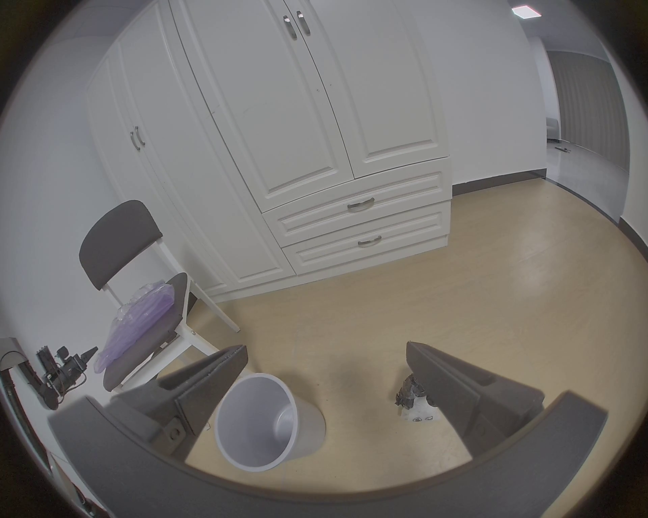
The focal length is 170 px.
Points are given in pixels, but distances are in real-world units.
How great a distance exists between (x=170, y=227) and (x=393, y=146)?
109.4 cm

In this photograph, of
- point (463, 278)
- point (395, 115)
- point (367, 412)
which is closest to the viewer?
point (367, 412)

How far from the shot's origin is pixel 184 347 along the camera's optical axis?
0.35m

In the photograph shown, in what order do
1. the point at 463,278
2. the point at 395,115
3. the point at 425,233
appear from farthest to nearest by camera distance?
1. the point at 425,233
2. the point at 463,278
3. the point at 395,115

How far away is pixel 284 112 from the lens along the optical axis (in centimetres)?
47.0

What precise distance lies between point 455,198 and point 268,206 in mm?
1333

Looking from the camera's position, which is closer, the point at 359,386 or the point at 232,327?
the point at 359,386

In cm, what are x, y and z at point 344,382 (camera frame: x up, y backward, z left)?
(-39.8, -49.5, -6.6)

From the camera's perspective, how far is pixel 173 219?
69.4cm

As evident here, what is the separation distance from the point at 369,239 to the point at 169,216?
0.99 meters

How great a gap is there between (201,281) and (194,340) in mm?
739

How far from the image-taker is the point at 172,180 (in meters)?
0.58

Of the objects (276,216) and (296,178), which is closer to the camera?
(296,178)

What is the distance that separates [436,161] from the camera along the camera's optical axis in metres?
0.54

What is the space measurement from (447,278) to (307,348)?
648 millimetres

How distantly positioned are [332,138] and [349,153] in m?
0.08

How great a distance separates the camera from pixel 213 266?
34.55 inches

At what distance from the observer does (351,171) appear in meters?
0.59

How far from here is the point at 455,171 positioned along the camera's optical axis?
1024 mm

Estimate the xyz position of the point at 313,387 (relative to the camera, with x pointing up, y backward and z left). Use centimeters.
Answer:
(-43.3, -50.9, 3.8)

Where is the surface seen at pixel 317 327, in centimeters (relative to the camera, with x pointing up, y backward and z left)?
(-28.5, -70.9, 3.0)

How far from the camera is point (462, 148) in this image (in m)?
0.92

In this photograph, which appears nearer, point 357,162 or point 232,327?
point 357,162
